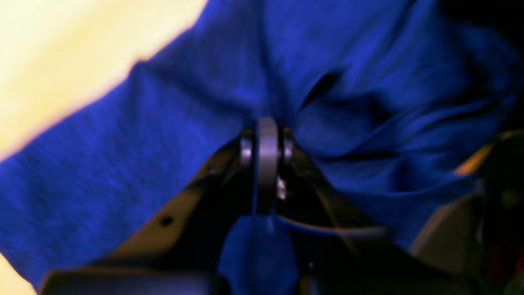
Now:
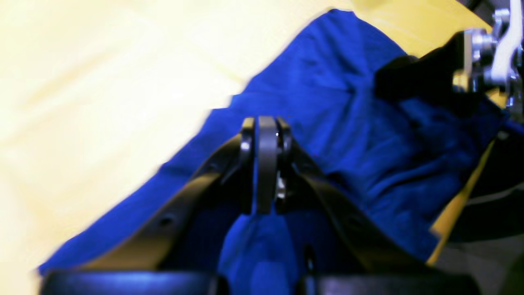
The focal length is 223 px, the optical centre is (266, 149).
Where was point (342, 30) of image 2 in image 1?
out of view
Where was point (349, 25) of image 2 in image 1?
out of view
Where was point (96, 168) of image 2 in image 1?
[45, 45]
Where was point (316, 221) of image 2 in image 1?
on the gripper
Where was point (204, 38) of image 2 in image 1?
out of view
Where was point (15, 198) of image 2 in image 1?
out of view
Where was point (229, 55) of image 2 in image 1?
out of view
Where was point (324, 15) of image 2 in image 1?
out of view
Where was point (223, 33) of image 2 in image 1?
out of view
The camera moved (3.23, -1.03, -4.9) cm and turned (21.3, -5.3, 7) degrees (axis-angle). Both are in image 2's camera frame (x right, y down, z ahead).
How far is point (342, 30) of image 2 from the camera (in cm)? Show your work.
Same point in image 1: out of view, so can't triangulate
Depth by eye ≈ 30.2 cm
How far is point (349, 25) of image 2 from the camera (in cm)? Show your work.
Same point in image 1: out of view, so can't triangulate
Depth by eye ≈ 30.7 cm
